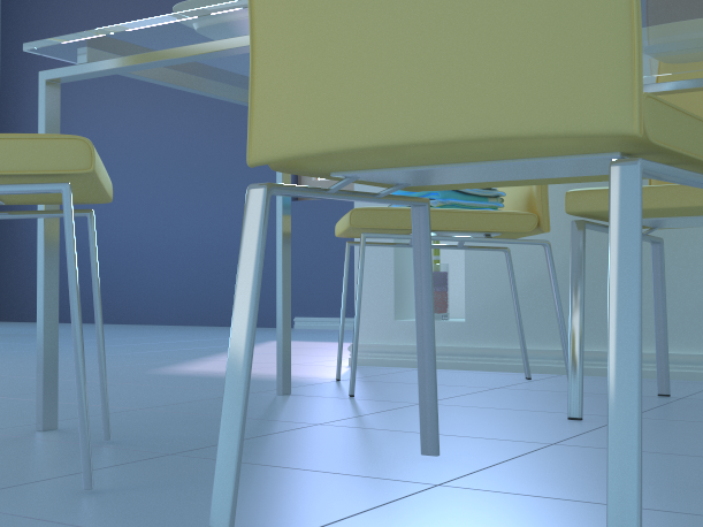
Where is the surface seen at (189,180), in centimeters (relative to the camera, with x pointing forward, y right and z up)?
(612, -98, 50)

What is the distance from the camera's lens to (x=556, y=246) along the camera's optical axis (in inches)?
103

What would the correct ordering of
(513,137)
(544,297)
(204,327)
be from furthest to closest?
1. (204,327)
2. (544,297)
3. (513,137)

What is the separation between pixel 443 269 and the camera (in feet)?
9.20

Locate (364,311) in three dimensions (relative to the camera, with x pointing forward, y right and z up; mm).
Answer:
(2901, 35, -135)

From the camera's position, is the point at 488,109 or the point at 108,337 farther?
the point at 108,337

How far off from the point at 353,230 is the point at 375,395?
345 millimetres

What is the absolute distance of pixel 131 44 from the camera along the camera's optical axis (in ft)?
4.91

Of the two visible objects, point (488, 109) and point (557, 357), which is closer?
point (488, 109)

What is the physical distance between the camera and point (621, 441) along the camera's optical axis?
0.74 metres

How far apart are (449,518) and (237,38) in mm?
711

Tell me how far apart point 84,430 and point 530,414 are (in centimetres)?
91

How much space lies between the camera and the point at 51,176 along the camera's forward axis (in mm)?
1092

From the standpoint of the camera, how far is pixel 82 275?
21.6 ft

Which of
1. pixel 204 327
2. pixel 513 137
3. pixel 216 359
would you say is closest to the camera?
pixel 513 137

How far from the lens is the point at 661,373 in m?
2.04

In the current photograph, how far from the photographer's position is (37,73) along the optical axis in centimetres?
684

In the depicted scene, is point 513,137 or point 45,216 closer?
point 513,137

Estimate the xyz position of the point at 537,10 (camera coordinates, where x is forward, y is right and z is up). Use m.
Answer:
(0.80, 0.15, 0.20)

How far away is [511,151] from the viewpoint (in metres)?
0.86

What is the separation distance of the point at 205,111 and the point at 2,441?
4.78 metres

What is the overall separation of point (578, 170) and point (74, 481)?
0.64 meters

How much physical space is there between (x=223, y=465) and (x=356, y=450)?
1.59 ft
